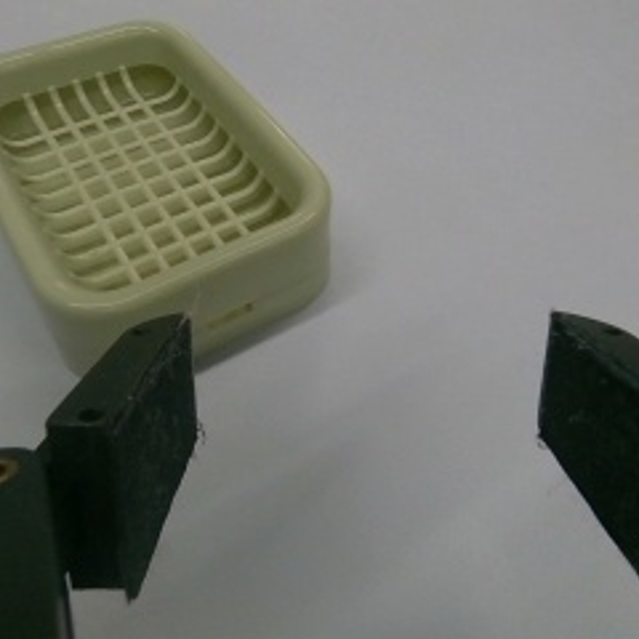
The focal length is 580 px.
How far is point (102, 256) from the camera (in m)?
0.16
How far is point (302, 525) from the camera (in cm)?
13.9
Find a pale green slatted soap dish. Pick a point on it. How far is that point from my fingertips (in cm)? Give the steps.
Where the fingertips would meet: at (358, 358), depth ~ 11.4 cm
Pale green slatted soap dish: at (158, 193), depth ~ 18.5 cm
Forward = object depth - fingertip depth = 18.5 - 11.4 = 7.1 cm
Right of the fingertips ~ -5.8 cm
Down from the fingertips ~ -4.8 cm
Distance = sqrt(forward**2 + right**2 + down**2) = sqrt(7.1**2 + (-5.8)**2 + (-4.8)**2) = 10.3 cm
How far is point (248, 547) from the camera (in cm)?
13.5
